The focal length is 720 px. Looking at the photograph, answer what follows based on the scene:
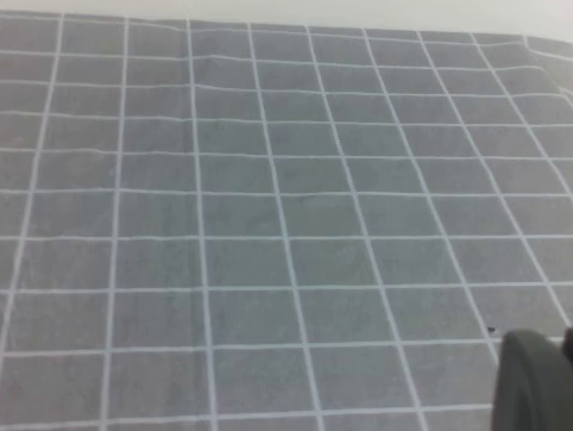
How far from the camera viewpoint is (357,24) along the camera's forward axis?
65.4 cm

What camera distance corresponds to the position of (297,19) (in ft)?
2.113

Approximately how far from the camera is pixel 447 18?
668 millimetres

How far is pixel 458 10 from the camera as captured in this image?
0.666 meters

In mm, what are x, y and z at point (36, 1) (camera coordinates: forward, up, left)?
(595, 173, 203)

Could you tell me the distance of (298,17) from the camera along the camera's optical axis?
643mm

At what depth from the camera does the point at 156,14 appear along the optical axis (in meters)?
0.620

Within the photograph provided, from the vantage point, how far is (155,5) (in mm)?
615

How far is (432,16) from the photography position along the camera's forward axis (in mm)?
664

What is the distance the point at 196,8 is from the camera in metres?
0.623
